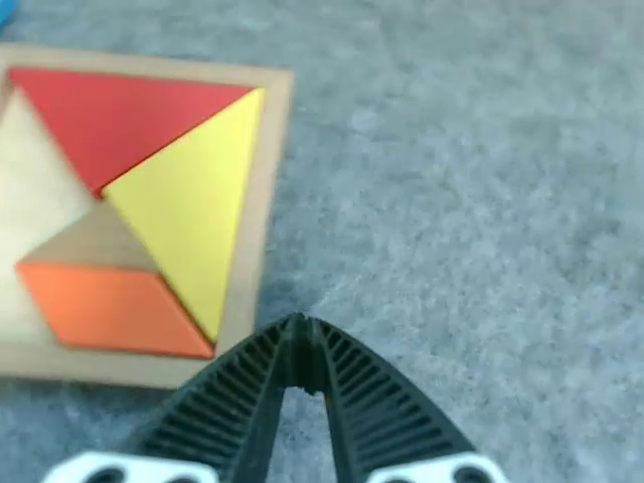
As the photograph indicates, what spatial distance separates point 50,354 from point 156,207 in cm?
5.6

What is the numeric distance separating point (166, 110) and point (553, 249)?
0.151m

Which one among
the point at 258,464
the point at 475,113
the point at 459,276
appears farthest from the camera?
the point at 475,113

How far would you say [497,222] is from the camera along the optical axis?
16.7cm

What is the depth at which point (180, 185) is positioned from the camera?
0.159 m

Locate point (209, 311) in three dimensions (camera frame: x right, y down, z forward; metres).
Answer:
(-0.040, 0.022, 0.145)

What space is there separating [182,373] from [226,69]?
0.114 meters

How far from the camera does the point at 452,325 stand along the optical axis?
155 millimetres

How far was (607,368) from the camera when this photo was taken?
0.151 meters

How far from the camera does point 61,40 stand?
0.191m

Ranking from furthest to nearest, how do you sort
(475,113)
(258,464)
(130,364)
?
(475,113), (130,364), (258,464)

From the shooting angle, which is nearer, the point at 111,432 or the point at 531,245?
the point at 111,432

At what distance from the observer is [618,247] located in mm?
165

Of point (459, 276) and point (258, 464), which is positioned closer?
point (258, 464)

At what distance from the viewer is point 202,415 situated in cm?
8.6

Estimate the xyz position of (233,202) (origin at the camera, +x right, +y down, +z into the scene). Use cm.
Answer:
(-3.5, -1.4, 15.7)

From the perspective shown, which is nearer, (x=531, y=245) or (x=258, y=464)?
(x=258, y=464)

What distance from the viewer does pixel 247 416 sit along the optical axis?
0.293 ft

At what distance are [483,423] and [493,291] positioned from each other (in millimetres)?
43

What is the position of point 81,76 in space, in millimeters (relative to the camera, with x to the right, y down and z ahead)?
(-97, -63, 174)

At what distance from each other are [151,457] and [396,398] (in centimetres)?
4.7

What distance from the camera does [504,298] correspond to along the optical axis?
158 millimetres
